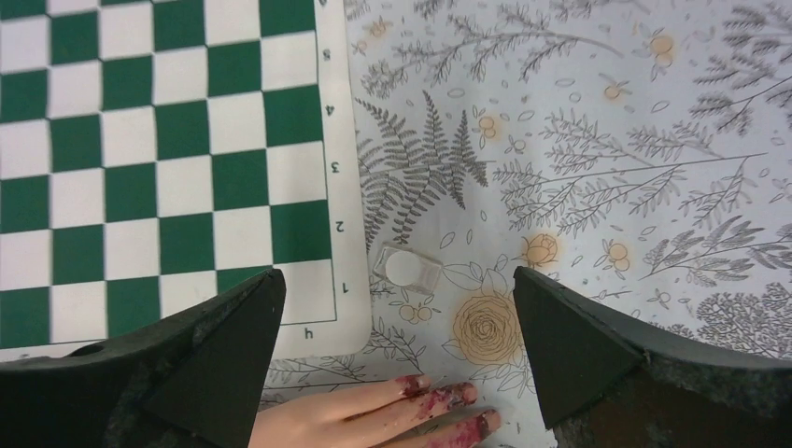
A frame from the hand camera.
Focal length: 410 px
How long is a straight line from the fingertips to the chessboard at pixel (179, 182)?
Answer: 184 mm.
